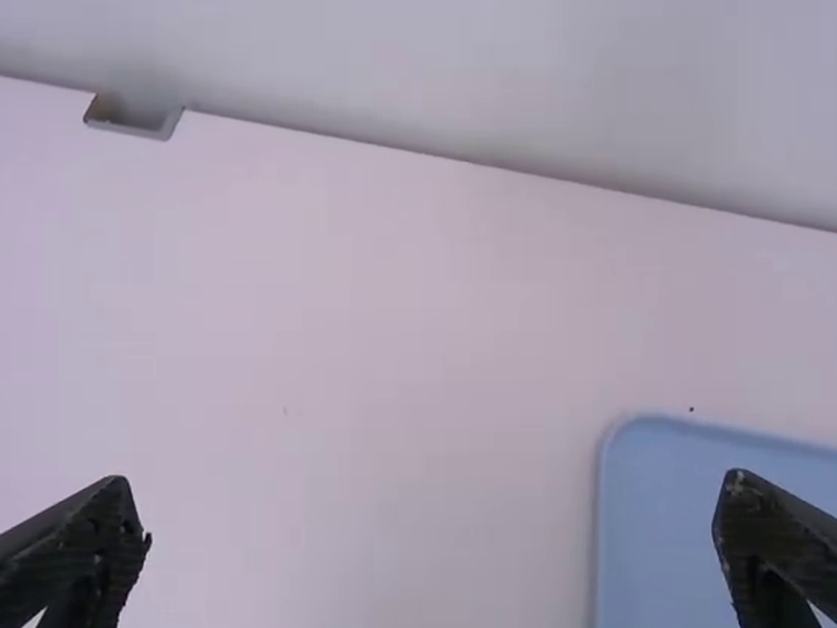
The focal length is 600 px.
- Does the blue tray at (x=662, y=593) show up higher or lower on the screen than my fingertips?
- Lower
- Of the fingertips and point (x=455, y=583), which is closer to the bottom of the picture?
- Point (x=455, y=583)
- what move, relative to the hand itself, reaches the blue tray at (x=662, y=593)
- Right: 0.127m, then down: 0.214m, then forward: 0.145m
